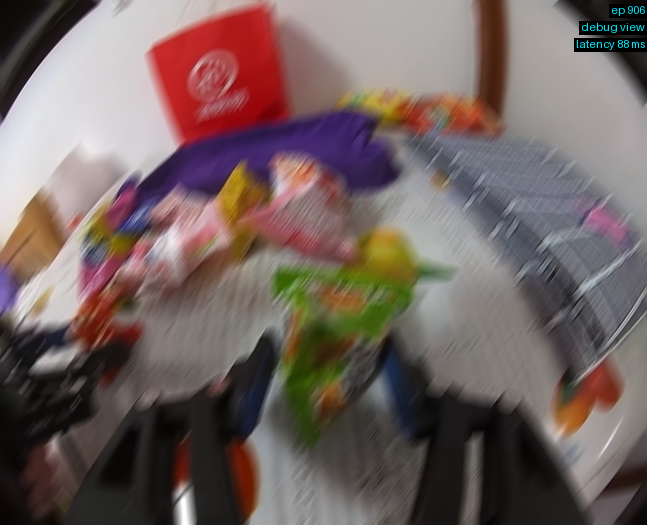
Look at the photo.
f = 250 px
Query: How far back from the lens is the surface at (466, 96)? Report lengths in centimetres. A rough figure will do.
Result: 43 centimetres
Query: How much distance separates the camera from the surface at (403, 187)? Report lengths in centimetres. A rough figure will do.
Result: 23 centimetres
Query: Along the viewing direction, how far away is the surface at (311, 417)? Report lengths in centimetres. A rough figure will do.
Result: 9 centimetres
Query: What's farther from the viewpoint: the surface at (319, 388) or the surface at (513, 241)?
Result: the surface at (513, 241)
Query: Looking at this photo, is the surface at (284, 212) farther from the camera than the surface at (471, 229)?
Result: no
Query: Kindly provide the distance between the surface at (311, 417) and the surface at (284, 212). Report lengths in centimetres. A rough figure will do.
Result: 10 centimetres
